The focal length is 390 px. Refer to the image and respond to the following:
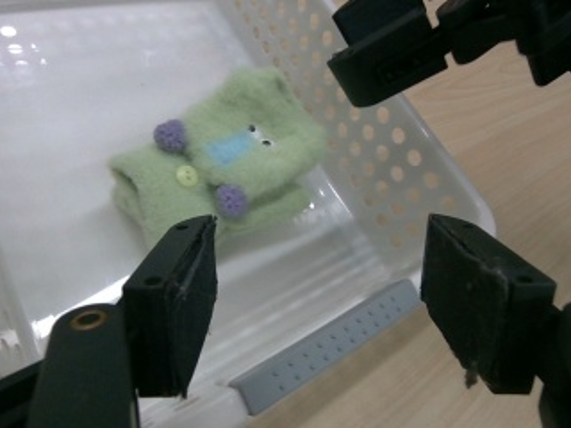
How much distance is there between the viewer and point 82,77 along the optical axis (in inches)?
9.68

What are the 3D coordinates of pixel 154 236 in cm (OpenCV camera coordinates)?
(-5.9, 1.0, 17.6)

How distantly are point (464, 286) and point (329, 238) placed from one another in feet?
0.554

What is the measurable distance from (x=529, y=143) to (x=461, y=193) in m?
0.238

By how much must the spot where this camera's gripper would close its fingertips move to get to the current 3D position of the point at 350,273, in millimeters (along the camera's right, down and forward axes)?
(29, 30, 128)

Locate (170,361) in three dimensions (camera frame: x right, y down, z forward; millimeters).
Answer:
(-21, 27, 70)

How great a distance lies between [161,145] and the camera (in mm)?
192

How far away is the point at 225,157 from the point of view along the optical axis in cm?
19.7

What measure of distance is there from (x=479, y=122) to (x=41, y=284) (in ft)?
1.196

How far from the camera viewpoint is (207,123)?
0.201 m

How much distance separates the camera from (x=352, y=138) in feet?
0.784

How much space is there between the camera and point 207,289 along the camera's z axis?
90 millimetres

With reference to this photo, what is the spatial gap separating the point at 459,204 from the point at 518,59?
0.348 m

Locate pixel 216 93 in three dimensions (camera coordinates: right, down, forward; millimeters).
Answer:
(-37, -65, 210)

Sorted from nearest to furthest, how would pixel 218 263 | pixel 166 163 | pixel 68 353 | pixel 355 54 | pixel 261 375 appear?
pixel 68 353
pixel 261 375
pixel 355 54
pixel 166 163
pixel 218 263

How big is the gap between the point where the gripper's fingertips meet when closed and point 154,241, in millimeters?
95

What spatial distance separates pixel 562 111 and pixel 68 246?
0.484 m

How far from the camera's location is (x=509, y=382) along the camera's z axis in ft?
0.232

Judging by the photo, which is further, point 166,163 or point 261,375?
point 166,163

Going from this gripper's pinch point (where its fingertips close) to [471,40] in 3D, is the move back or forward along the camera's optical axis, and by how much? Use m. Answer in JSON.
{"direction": "forward", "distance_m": 0.030}

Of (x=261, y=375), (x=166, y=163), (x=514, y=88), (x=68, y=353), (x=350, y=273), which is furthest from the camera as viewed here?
(x=514, y=88)

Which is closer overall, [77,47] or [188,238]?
[188,238]

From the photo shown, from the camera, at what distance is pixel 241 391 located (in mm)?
116

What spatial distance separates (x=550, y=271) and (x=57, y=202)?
1.126ft

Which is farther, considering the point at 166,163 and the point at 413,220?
the point at 413,220

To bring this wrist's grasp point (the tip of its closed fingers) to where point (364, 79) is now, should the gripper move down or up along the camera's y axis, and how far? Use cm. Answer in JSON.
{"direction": "up", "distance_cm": 6.1}

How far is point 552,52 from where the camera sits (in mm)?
142
